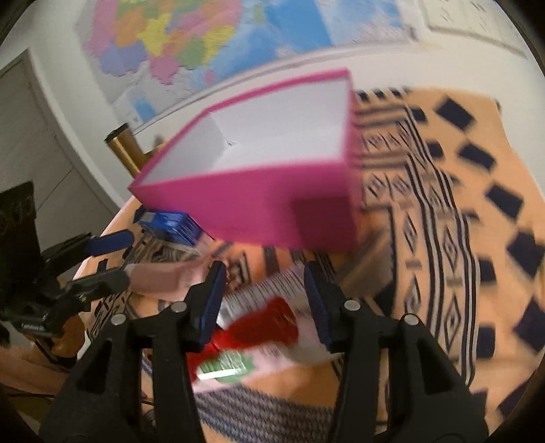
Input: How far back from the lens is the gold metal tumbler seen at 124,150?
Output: About 44.9 cm
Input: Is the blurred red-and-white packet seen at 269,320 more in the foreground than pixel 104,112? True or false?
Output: True
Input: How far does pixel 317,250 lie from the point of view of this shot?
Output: About 19.8 cm
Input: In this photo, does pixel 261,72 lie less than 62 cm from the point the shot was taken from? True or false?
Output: True
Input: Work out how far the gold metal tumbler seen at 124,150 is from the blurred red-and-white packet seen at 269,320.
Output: About 55.2 cm
